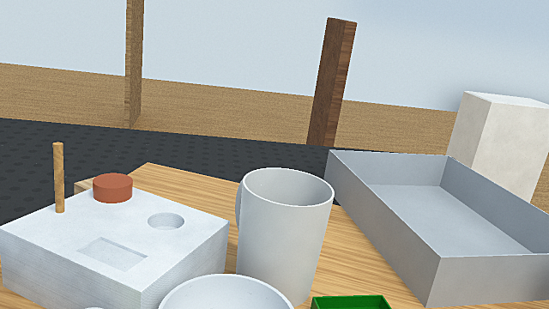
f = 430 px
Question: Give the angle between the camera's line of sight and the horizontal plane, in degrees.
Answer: 19°

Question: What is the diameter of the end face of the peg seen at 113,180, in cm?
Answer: 4 centimetres

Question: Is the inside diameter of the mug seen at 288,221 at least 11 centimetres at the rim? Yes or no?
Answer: no

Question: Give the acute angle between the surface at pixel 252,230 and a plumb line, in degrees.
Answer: 2°

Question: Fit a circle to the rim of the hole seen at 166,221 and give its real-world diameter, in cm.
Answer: 3 centimetres

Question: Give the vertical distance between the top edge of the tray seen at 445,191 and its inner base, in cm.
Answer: 6 centimetres

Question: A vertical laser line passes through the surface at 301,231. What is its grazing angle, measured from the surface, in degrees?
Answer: 2°

